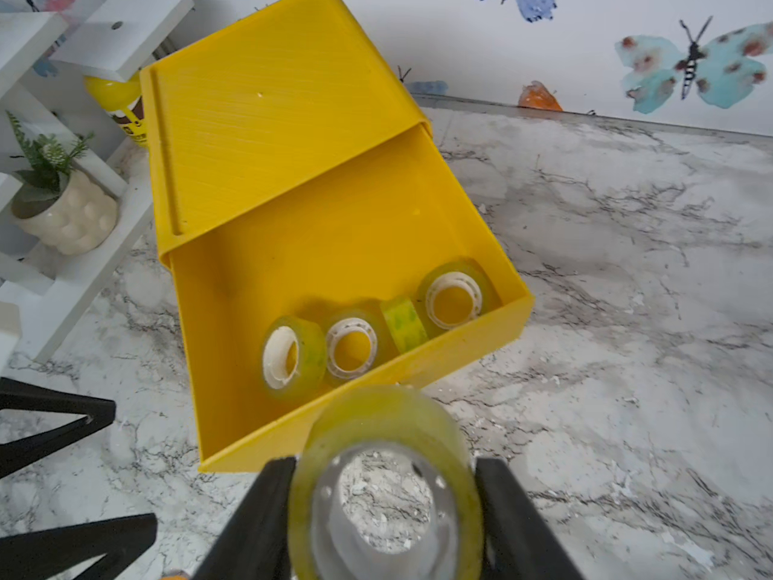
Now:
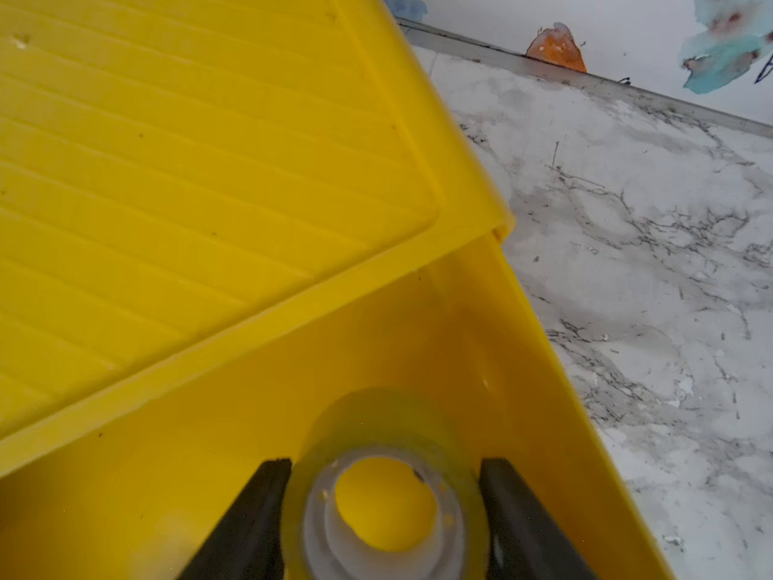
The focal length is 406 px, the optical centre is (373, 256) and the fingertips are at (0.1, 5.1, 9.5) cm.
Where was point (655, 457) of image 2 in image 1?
[615, 346]
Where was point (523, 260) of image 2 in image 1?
[515, 229]
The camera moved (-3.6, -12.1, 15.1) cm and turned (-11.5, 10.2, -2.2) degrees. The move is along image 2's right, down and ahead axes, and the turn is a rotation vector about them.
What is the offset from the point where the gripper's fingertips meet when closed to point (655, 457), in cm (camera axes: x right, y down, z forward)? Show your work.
In image 1: (615, 346)
Lens distortion: small
With the camera's turn undone = (615, 346) rotated by (11.5, -10.2, 2.2) degrees = (519, 266)
Parallax in y = 266 − 457 = -191 px
Pixels from centre = 266 − 256 = 10 px
Depth = (focal length × move down − pixels from centre × move ahead) ÷ parallax = (406 × (-12.1) − 10 × 15.1) ÷ (-191) = (-4912.6 − 151) ÷ (-191) = -5063.6 ÷ (-191) = 26.5 cm
Right of the camera ≈ 18.4 cm
Down from the camera ≈ 12.3 cm
From the fingertips = (right, down, depth) − fingertips = (18.4, 12.3, 26.5) − (0.1, 5.1, 9.5) = (18.3, 7.2, 17.0) cm
Between the fingers? no
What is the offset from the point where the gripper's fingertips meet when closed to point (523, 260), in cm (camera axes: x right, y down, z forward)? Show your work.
In image 1: (515, 229)
Lens distortion: small
With the camera's turn undone = (515, 229) rotated by (11.5, -10.2, 2.2) degrees = (443, 152)
Parallax in y = 152 − 260 = -108 px
Pixels from centre = 152 − 256 = -104 px
Depth = (focal length × move down − pixels from centre × move ahead) ÷ parallax = (406 × (-12.1) − (-104) × 15.1) ÷ (-108) = (-4912.6 − (-1570.4)) ÷ (-108) = -3342.2 ÷ (-108) = 30.9 cm
Right of the camera = (x − centre x) × depth ÷ focal length = (523 − 373) × 30.9 ÷ 406 = 11.4 cm
Down from the camera = (y − centre y) × depth ÷ focal length = (260 − 256) × 30.9 ÷ 406 = 0.3 cm
From the fingertips = (right, down, depth) − fingertips = (11.4, 0.3, 30.9) − (0.1, 5.1, 9.5) = (11.3, -4.8, 21.4) cm
Between the fingers? no
